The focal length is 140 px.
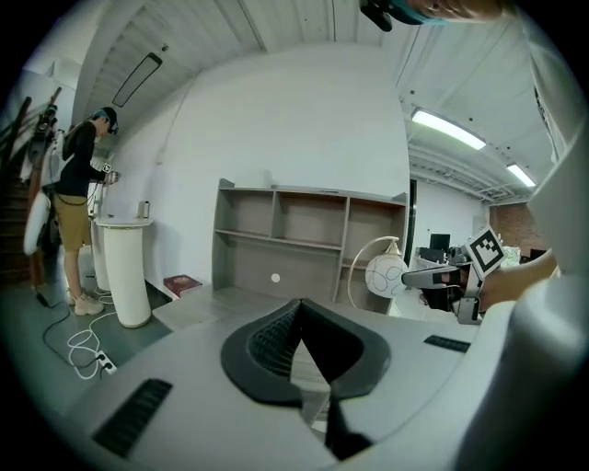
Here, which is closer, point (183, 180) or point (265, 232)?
point (265, 232)

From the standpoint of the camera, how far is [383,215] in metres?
0.634

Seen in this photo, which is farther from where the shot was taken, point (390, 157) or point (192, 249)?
point (192, 249)

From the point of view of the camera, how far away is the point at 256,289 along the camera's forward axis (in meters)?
0.766

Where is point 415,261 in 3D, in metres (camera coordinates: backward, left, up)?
(-2.825, -3.020, -0.725)

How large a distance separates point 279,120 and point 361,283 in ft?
3.499

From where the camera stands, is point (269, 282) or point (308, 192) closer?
point (308, 192)

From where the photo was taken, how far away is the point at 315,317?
0.086 m

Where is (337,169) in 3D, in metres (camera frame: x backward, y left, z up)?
(-0.669, -0.216, 0.331)

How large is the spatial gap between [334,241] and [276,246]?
0.305 m

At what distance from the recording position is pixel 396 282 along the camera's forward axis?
0.320 metres

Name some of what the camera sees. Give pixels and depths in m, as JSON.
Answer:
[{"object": "lamp", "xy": [384, 271], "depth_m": 0.343}]

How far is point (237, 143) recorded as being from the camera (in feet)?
2.534

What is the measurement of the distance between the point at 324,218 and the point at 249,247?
1.458ft

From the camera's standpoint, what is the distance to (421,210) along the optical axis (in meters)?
2.802

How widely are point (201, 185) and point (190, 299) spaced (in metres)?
0.732

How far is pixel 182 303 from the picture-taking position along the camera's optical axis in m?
0.500

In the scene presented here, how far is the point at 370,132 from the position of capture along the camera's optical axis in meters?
0.626
